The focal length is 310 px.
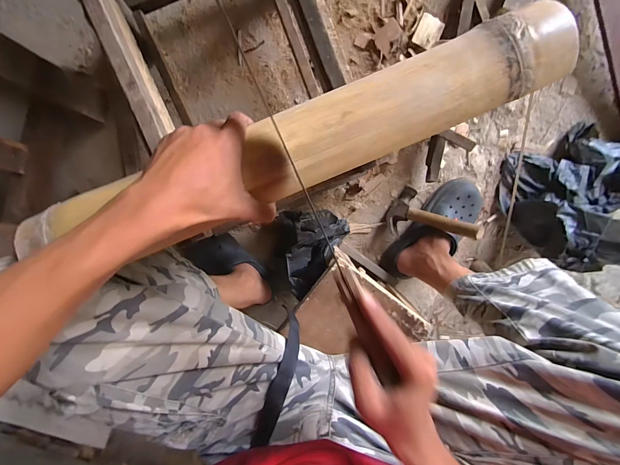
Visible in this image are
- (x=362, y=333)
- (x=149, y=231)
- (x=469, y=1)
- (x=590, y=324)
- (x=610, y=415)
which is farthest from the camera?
(x=469, y=1)

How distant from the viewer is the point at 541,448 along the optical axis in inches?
14.14

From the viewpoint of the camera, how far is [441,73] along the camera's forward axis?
0.30 metres

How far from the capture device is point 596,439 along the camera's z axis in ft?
1.11

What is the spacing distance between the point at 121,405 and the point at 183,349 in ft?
0.26

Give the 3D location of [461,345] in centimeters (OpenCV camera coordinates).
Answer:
(22.5, 16.7, 45.3)

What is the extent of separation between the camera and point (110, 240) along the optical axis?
0.772 feet

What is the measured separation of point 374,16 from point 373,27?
25mm

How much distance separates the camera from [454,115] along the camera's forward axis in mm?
308

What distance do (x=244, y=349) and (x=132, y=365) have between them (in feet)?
0.44

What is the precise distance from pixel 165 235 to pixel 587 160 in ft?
3.06

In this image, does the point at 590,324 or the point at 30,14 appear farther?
the point at 30,14

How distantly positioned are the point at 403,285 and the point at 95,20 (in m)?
0.76

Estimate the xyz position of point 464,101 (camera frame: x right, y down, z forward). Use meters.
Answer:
(0.153, -0.129, 0.303)

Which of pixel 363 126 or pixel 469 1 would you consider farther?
pixel 469 1

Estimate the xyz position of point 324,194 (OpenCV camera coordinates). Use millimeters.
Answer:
(35, -93, 753)

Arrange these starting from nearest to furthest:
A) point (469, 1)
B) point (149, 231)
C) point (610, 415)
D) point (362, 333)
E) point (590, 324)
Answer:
1. point (149, 231)
2. point (362, 333)
3. point (610, 415)
4. point (590, 324)
5. point (469, 1)

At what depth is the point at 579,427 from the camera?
349 mm

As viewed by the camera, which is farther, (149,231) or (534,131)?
(534,131)

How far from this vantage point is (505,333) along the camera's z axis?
0.47 metres

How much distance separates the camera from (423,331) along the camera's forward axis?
1.870 ft

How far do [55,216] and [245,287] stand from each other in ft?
1.19

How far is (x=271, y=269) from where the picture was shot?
2.556 feet
